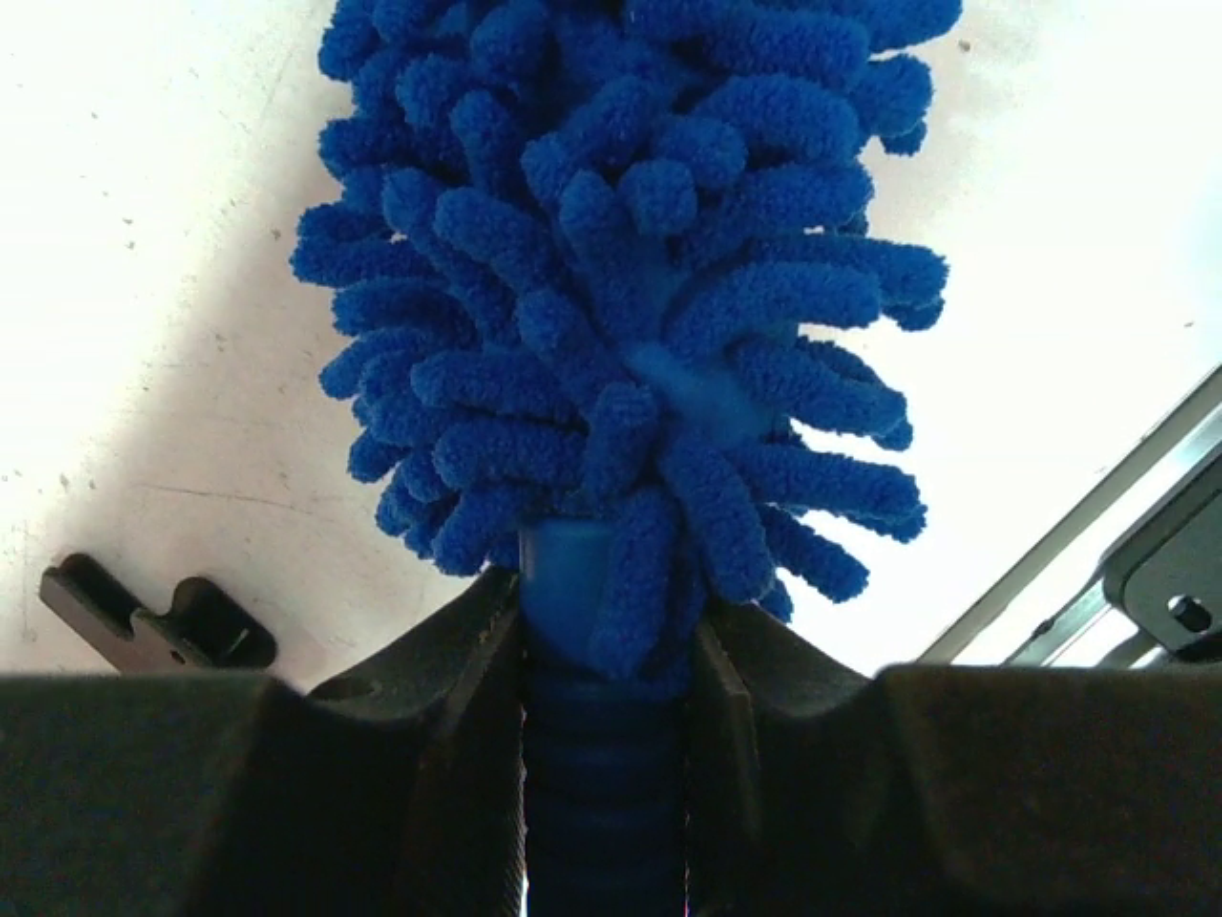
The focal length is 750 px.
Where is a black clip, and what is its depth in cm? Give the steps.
Position in the image: (205, 631)
Endpoints: (45, 602), (275, 647)
Apparent size = sqrt((275 - 45)^2 + (647 - 602)^2) = 234 px
True size: about 7.3 cm
Distance from the camera = focal length * true size / apparent size = 750 * 7.3 / 234 = 23.4 cm
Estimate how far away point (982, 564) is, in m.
0.193
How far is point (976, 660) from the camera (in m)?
0.197
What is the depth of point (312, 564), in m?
0.220
